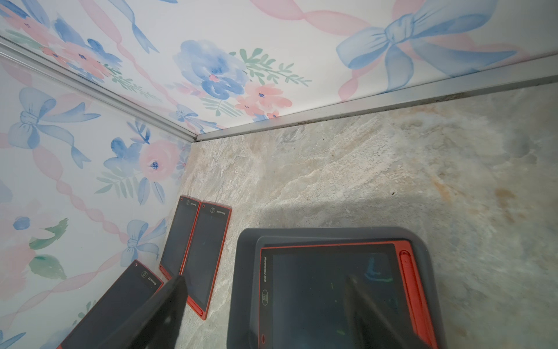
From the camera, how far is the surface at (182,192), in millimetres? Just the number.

685

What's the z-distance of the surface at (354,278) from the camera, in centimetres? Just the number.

8.8

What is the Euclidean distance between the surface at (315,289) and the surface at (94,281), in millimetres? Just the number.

678

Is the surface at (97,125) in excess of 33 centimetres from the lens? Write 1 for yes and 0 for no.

1

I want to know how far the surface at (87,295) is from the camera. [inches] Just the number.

22.5

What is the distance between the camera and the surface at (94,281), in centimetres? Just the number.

58.3

